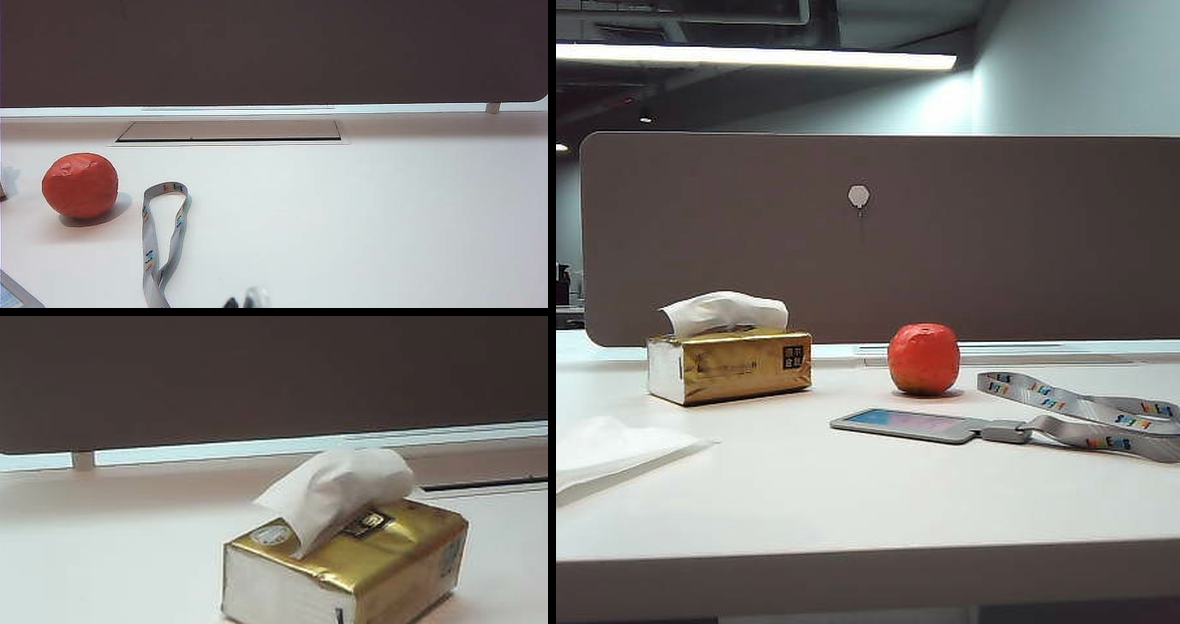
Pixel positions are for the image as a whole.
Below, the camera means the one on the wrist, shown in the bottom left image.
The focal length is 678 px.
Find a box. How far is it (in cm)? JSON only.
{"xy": [362, 590], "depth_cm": 36.8}
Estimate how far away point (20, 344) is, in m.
0.622
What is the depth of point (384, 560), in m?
0.391
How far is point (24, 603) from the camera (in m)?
0.462
